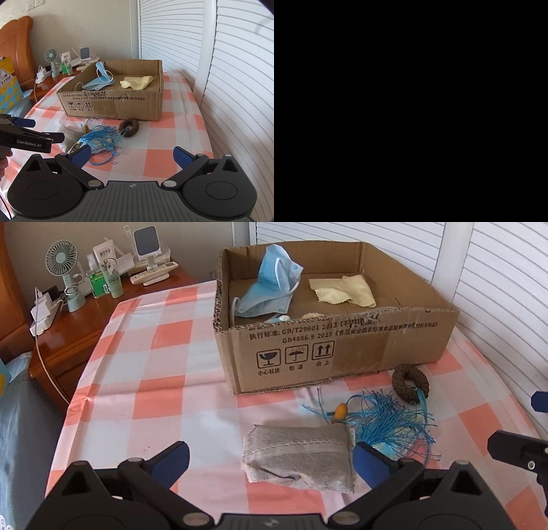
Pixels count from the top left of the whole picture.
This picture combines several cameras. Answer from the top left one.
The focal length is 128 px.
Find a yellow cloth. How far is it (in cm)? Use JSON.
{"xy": [137, 82], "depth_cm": 39.8}
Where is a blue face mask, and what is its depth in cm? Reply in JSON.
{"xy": [101, 80], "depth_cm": 37.2}
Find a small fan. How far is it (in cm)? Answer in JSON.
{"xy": [51, 56], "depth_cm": 68.0}
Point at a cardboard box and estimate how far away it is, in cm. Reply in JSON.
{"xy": [111, 107], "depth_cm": 27.7}
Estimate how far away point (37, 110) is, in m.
0.358
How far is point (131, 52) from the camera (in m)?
1.010
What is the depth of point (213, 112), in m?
0.324
